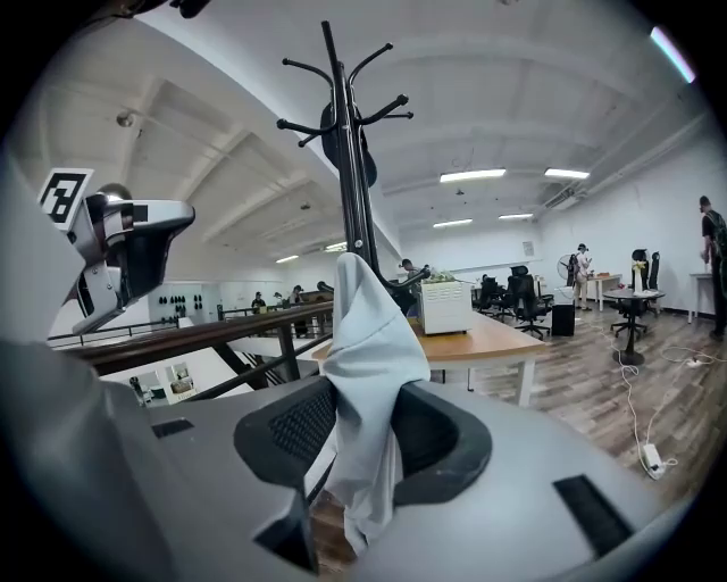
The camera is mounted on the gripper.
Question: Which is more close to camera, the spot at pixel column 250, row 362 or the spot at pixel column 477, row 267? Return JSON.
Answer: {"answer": "spot at pixel column 250, row 362"}

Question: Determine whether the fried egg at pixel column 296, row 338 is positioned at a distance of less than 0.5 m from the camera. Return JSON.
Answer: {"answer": null}

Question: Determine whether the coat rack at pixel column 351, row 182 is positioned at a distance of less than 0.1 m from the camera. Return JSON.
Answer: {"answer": false}

